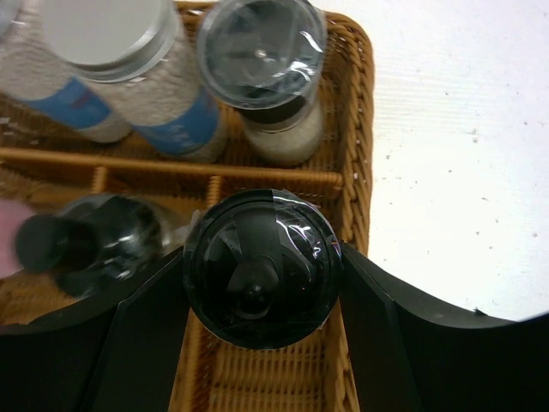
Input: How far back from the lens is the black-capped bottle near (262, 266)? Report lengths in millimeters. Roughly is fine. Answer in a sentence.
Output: The camera is 107 mm from the black-capped bottle near (262, 266).
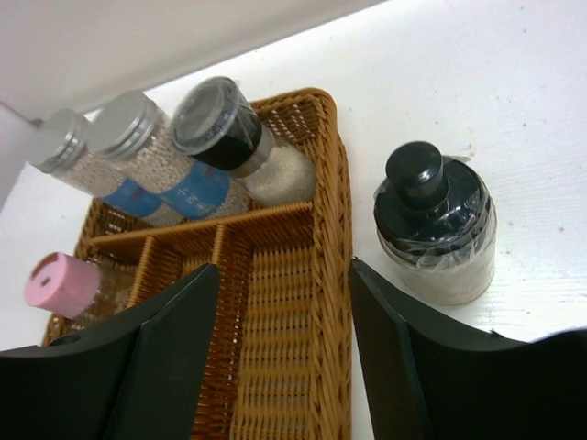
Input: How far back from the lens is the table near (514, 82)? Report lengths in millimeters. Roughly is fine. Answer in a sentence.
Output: The camera is 316 mm from the table near (514, 82).
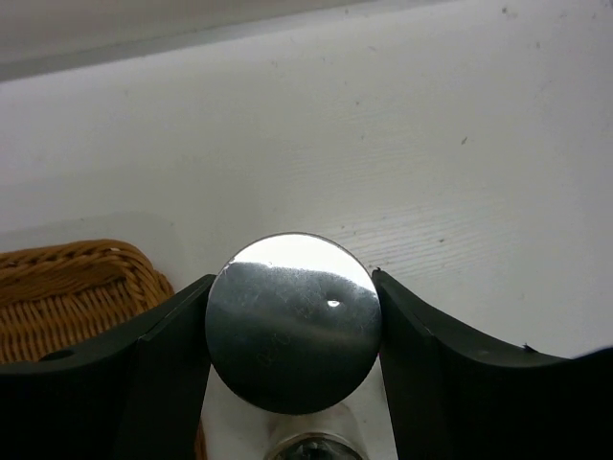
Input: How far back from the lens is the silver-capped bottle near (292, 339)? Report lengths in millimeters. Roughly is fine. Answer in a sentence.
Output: The camera is 115 mm from the silver-capped bottle near (292, 339).
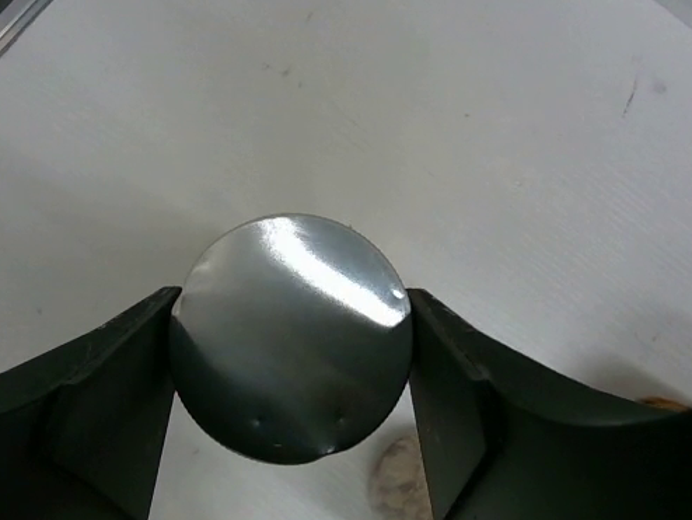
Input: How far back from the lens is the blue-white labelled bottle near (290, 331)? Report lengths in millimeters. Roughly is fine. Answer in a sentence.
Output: The camera is 127 mm from the blue-white labelled bottle near (290, 331).
